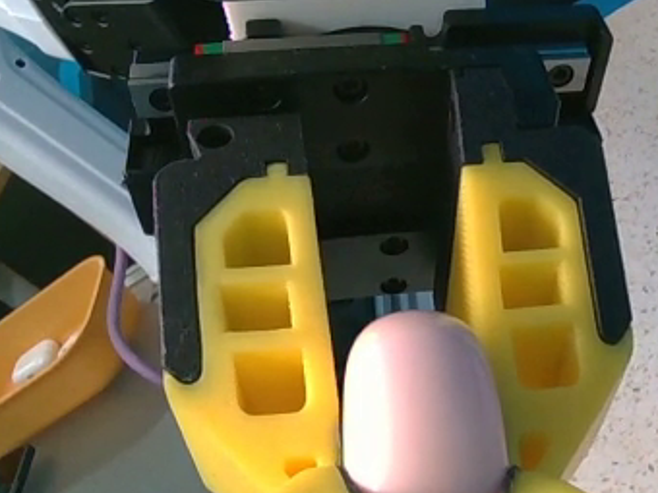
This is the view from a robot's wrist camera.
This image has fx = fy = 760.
Query: Depth-wise, point (35, 223) or point (2, 51): which comes first?
Result: Point (2, 51).
Query: Which is closer to where the photo was taken from, point (37, 29) or point (223, 64)?
Result: Point (223, 64).
Query: Where along the depth axis is point (364, 470), counting from the camera? Roughly is fine.
Result: 9 cm.
Query: What is the true 3D distance from point (2, 51) to point (544, 49)? Roughly is fine.
Result: 37 cm.
